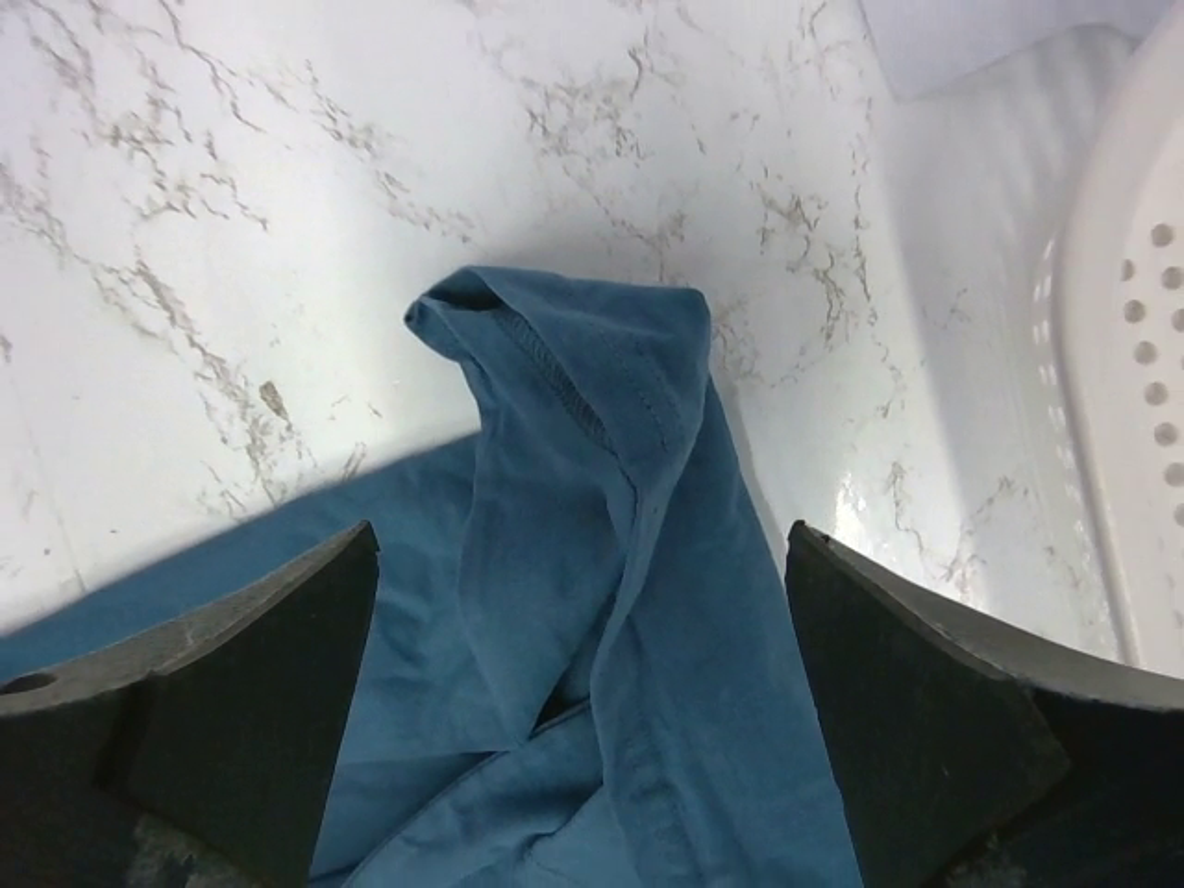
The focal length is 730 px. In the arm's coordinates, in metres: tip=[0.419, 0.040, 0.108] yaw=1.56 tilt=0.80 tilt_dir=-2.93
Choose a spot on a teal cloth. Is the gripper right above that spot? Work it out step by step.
Teal cloth: pixel (581, 711)
Where the gripper would land: (626, 499)
Offset right in the picture ≈ -0.018 m
Offset up in the picture ≈ -0.074 m
Picture right, in the arm's axes = (cos(yaw), sin(yaw)) = (cos(1.56), sin(1.56)) = (0.011, 1.000)
Picture up, in the arm's axes = (-sin(yaw), cos(yaw)) = (-1.000, 0.011)
Move = offset right × picture right + offset up × picture up = -0.018 × (0.011, 1.000) + (-0.074) × (-1.000, 0.011) = (0.074, -0.019) m
Target = tip + move = (0.419, 0.040) + (0.074, -0.019) = (0.493, 0.021) m
Length of the move = √(0.074² + (-0.019)²) = 0.076 m
Lined up (within 0.02 m)? 0.076 ≥ 0.02, so no
